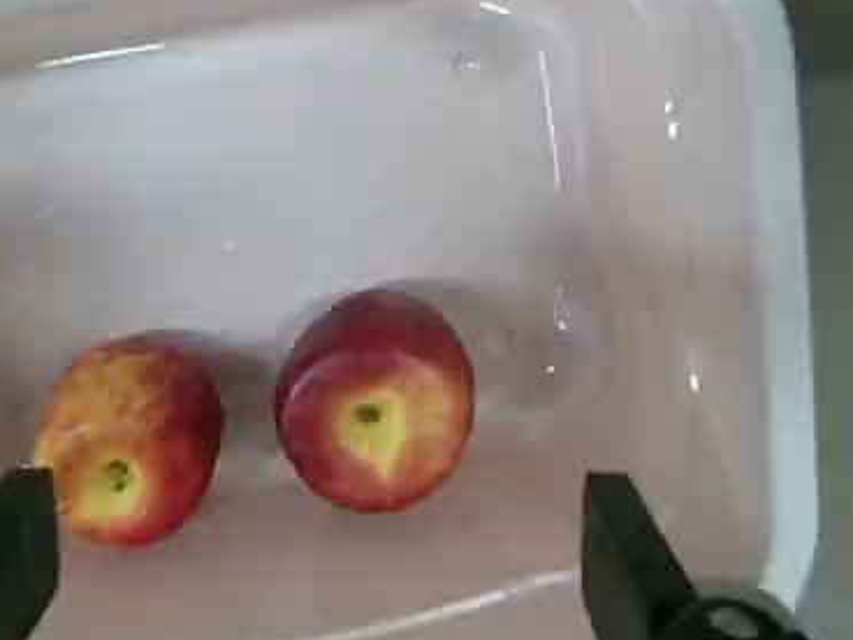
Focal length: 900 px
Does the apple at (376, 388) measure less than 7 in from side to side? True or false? true
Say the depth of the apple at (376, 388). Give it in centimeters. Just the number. 30.4
